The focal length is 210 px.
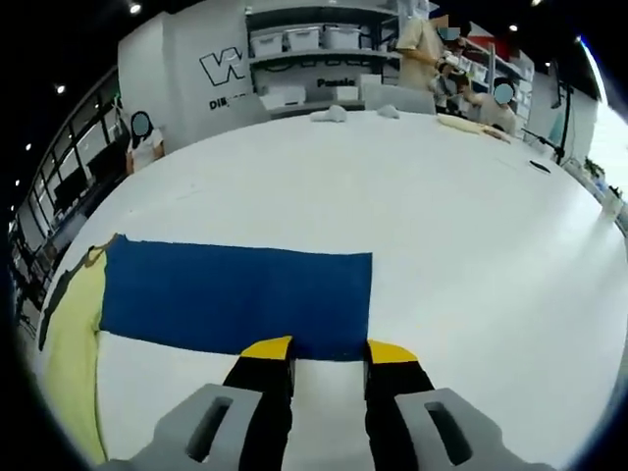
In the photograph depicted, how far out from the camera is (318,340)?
124mm

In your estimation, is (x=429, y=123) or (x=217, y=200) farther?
(x=429, y=123)

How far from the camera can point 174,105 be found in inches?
56.46

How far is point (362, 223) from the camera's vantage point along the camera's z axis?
8.16 inches

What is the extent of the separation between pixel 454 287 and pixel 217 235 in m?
0.243

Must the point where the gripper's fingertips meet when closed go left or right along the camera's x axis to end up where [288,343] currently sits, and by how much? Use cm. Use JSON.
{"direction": "left", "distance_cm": 2.9}

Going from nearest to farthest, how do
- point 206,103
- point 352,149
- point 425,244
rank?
point 425,244 < point 352,149 < point 206,103

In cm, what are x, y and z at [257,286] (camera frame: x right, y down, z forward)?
(-5.5, 3.2, 15.9)

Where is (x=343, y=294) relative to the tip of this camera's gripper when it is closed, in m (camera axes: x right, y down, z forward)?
(0.002, -0.020, 0.020)

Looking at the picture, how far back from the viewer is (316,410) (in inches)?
3.63

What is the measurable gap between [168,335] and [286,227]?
158mm

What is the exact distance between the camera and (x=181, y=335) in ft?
0.416

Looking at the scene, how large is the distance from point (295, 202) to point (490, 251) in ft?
0.747

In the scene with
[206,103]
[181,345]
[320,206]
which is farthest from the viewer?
[206,103]

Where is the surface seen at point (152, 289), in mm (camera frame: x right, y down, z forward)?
(-180, 45, 157)

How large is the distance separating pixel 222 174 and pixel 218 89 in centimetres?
230.1

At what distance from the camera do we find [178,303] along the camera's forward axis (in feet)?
0.485

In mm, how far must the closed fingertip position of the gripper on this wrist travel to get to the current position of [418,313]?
56

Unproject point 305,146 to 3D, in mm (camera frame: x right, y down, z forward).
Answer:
(-43, -216, 410)

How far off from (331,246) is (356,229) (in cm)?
3.4

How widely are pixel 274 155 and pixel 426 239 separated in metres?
0.340

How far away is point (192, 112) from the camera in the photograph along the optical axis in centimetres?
167.3

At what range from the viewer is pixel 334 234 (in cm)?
19.8

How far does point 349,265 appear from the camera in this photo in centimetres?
16.8

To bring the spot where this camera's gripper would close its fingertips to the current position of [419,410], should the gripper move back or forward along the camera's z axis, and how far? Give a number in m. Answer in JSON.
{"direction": "back", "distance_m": 0.081}

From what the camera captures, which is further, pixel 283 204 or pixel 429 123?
pixel 429 123
